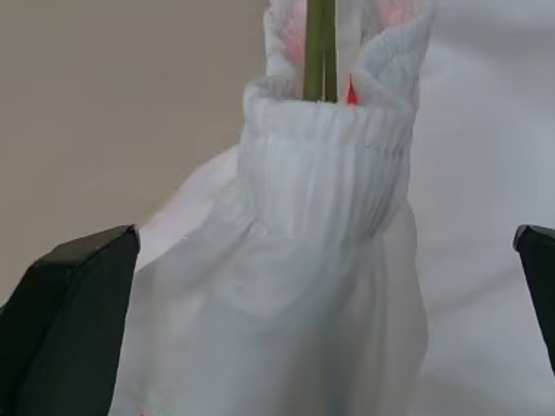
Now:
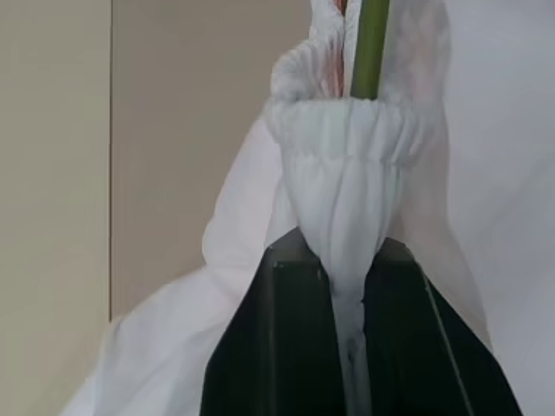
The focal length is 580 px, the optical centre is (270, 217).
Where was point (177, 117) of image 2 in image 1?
[35, 97]
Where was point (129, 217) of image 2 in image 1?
out of view
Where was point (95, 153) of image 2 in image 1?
out of view
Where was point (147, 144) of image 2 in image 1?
[4, 125]
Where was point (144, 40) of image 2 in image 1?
[3, 18]
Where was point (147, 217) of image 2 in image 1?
[3, 201]
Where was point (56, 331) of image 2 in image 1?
out of view
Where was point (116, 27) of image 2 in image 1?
out of view
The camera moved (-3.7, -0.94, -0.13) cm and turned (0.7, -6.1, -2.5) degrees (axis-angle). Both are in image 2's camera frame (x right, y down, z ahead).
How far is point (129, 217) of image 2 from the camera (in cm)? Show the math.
In image 1: out of view, so can't triangulate
Depth ≈ 30.3 cm
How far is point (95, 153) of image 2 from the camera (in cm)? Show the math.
In image 1: out of view, so can't triangulate
Depth ≈ 32.9 cm
